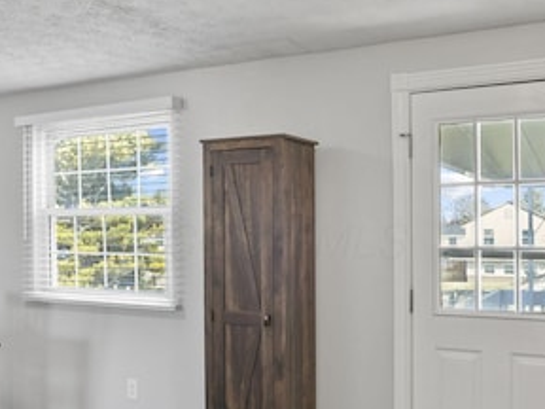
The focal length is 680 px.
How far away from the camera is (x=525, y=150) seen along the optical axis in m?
3.08

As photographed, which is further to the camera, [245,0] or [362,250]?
[362,250]

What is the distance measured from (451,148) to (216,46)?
128cm

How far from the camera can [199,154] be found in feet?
13.0

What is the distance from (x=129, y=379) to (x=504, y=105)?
2697mm

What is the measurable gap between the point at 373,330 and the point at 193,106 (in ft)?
5.42

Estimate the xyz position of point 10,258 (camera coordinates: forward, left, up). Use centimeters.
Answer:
(478, 182, -38)

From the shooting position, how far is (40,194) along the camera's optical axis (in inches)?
184

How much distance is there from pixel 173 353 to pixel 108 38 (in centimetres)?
183

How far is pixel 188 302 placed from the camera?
3990mm

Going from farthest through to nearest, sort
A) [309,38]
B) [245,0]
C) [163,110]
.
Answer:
[163,110]
[309,38]
[245,0]

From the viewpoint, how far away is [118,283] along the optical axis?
14.3 ft

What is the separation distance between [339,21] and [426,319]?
1.45 meters

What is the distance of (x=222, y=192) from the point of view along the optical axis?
11.1ft

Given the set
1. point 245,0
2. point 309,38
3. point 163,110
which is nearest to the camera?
point 245,0

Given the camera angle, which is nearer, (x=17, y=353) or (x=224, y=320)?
(x=224, y=320)

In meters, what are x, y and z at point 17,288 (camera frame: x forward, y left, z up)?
(4.73, 1.76, -0.59)

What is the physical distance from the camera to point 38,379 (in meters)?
4.60

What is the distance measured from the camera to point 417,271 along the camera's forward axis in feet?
10.8

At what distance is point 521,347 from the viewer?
306 cm

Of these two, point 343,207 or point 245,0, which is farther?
point 343,207

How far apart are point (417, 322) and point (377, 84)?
3.93 feet

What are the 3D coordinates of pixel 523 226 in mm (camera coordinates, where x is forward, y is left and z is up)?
(3076, -1141, -101)
